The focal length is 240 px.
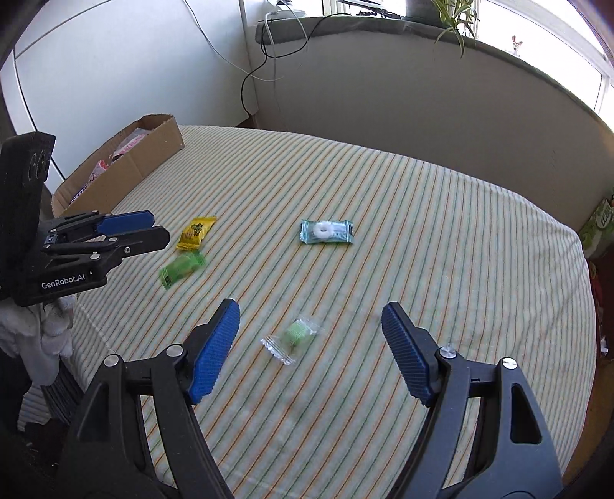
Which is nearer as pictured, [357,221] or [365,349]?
[365,349]

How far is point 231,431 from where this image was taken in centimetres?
11.4

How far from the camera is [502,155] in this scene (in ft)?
1.36

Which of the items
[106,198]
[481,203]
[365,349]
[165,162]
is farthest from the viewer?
[165,162]

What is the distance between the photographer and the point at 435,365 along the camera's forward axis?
65mm

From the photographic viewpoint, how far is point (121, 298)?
0.18 meters

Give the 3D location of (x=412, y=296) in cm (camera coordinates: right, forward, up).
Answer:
(8.0, 16.5, -4.1)

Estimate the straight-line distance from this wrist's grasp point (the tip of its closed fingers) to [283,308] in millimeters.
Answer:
48

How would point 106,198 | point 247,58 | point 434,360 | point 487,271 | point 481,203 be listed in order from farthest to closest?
point 247,58, point 106,198, point 481,203, point 487,271, point 434,360

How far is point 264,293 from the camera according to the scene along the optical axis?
18.1 cm

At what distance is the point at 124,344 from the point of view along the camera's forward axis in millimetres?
151

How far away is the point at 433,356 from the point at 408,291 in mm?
105

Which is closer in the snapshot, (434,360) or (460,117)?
(434,360)

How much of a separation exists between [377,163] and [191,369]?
0.28 m

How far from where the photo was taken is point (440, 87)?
393 mm

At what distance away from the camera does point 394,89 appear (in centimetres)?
45.4

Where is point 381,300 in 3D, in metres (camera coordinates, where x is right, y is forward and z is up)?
(0.055, 0.167, -0.043)

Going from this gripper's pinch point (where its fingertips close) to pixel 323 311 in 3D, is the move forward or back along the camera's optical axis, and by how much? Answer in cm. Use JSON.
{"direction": "forward", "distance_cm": 3.8}

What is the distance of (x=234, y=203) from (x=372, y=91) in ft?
1.54

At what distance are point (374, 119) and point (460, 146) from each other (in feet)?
0.77

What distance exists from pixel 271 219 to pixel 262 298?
3.25 inches

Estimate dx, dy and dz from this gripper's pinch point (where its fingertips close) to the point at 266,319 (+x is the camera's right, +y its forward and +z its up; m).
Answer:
(-0.031, 0.038, -0.020)

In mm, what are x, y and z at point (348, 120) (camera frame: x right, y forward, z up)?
(110, 570, 329)

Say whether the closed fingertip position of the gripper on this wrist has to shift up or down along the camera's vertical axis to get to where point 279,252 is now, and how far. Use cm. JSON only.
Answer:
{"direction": "up", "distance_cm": 2.8}

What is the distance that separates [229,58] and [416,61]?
1.654 ft

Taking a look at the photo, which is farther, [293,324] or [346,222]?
[346,222]

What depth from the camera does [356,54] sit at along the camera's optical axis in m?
0.43
